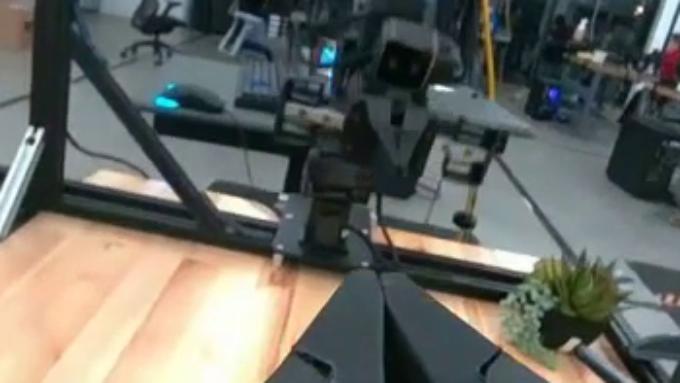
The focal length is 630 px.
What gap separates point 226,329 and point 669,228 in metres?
4.141

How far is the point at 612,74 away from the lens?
204.88 inches

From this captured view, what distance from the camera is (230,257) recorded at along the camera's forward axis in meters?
0.764

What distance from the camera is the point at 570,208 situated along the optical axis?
4.057m

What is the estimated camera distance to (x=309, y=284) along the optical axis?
74.3 cm

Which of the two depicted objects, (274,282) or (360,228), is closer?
(274,282)

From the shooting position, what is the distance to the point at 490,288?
2.634ft

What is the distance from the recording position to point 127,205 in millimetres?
813

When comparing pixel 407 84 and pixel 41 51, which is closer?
pixel 407 84

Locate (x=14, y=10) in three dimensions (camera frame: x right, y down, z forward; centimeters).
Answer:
(-268.1, -148.7, 508.9)

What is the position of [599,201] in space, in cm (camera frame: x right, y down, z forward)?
(176.4, 6.7, 432.8)

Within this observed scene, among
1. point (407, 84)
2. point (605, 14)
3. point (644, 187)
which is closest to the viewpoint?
point (407, 84)

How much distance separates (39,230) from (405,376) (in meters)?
0.739

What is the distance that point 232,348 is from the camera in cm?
59.4

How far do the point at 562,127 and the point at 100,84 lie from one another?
5512 mm

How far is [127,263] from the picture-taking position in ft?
2.307

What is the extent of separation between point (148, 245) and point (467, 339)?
713 millimetres

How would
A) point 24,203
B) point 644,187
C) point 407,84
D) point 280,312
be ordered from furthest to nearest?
point 644,187 > point 24,203 > point 280,312 > point 407,84

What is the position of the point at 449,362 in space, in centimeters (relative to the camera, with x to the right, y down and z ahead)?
(1.3, 2.0, 7.2)

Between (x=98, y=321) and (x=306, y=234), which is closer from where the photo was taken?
(x=98, y=321)

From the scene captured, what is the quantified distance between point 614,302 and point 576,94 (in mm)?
5246

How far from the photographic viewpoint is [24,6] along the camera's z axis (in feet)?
16.842

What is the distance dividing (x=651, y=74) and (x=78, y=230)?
5244 mm
